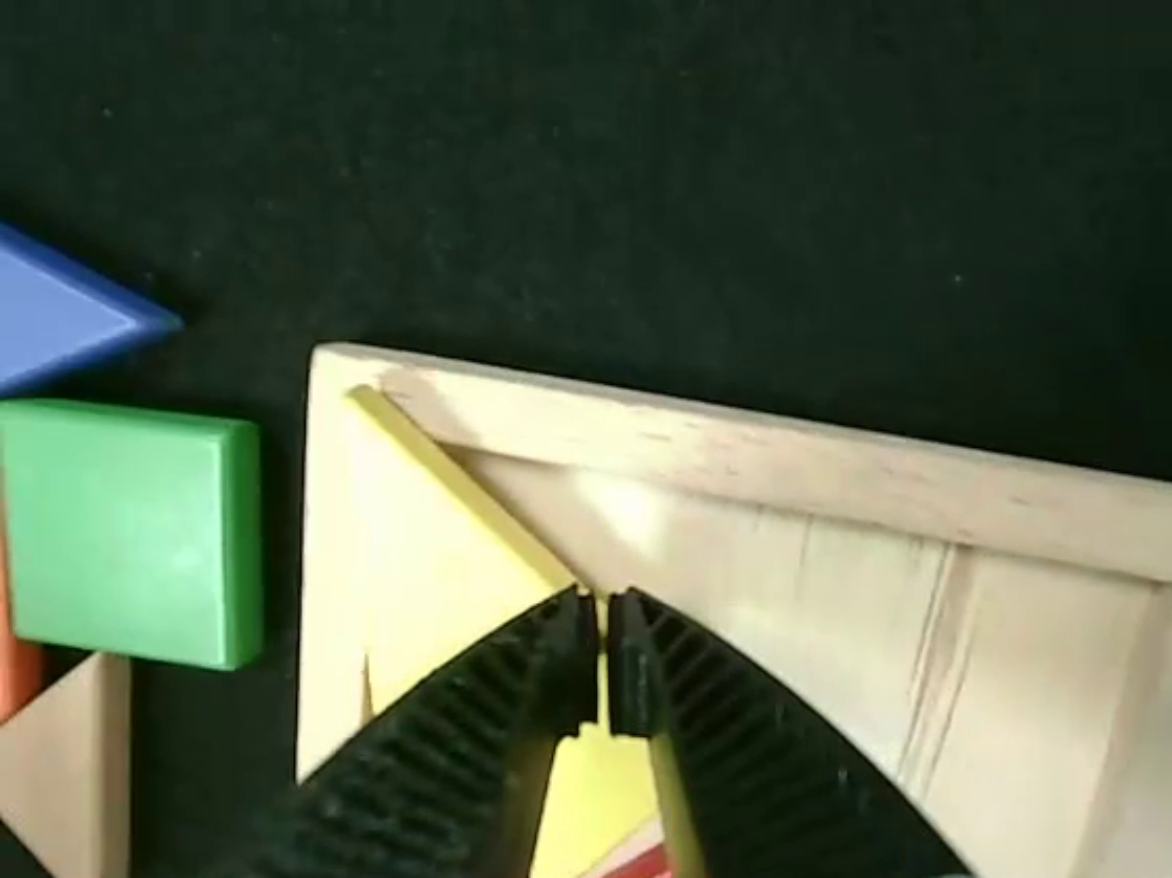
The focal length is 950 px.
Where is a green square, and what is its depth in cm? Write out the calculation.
Location: (133, 503)
Edge pixels: (131, 409), (131, 654)
Apparent size = 654 - 409 = 245 px
Physical size ≈ 3.6 cm
Distance = focal length · physical size / apparent size = 950 · 3.6 / 245 = 14.0 cm
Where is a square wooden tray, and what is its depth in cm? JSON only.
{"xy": [1028, 633], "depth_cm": 12.5}
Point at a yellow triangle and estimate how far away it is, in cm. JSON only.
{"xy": [453, 566], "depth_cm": 13.1}
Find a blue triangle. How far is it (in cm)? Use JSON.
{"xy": [63, 315], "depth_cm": 12.9}
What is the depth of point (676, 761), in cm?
9.9
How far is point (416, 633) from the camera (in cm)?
13.5
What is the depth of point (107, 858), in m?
0.15
